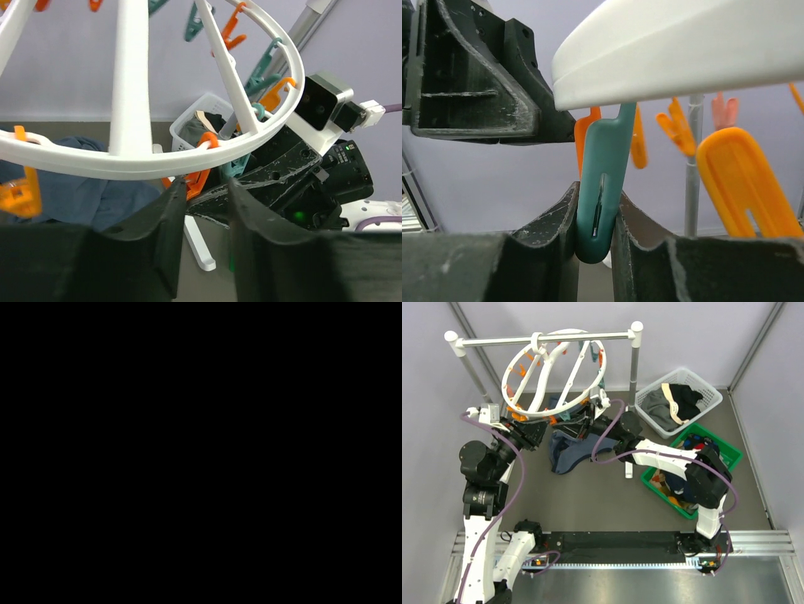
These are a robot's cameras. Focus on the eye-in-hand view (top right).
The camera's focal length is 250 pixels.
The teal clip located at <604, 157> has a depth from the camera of 94 mm.
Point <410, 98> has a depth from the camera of 150 mm.
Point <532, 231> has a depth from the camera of 77 mm.
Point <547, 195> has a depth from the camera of 650 mm.
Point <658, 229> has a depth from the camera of 81 mm.
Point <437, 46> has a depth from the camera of 151 mm.
